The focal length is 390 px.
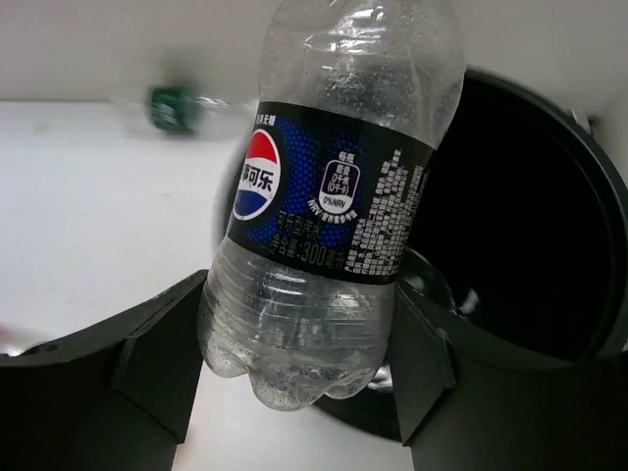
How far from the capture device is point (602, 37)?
467 mm

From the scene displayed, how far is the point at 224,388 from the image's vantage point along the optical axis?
1.501 ft

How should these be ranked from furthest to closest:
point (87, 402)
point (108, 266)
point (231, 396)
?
point (108, 266) > point (231, 396) > point (87, 402)

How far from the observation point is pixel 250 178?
0.360 feet

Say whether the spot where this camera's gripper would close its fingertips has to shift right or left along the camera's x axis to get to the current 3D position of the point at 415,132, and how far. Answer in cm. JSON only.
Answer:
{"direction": "right", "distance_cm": 3.4}

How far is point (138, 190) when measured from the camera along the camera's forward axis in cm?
57.6

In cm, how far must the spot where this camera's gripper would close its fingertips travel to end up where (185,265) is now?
41.1

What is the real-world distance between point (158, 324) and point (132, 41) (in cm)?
55.8

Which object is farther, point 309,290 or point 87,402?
point 309,290

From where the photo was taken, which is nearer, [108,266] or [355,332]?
[355,332]

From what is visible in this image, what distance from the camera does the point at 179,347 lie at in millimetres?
109

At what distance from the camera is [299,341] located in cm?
10.5

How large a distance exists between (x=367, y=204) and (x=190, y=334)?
0.220 ft

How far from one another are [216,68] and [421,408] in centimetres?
56.8

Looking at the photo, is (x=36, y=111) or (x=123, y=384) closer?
(x=123, y=384)

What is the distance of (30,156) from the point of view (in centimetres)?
61.6

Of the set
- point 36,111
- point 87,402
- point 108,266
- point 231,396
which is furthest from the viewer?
point 36,111

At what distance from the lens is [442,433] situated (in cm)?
7.9

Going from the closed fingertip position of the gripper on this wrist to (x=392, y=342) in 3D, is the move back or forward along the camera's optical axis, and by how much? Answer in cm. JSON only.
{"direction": "back", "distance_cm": 2.5}

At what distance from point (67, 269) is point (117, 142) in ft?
0.704

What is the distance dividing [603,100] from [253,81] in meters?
0.515

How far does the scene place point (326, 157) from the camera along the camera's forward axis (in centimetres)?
10.0

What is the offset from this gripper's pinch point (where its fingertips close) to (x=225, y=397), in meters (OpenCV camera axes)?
(-0.099, 0.169, 0.304)

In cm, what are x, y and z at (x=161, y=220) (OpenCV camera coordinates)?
(-22.1, -3.0, 55.4)

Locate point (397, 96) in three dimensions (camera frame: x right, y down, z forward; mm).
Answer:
(22, -38, 101)

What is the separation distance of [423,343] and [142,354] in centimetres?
6.5

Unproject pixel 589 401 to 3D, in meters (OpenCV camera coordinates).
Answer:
(0.030, 0.018, 0.042)
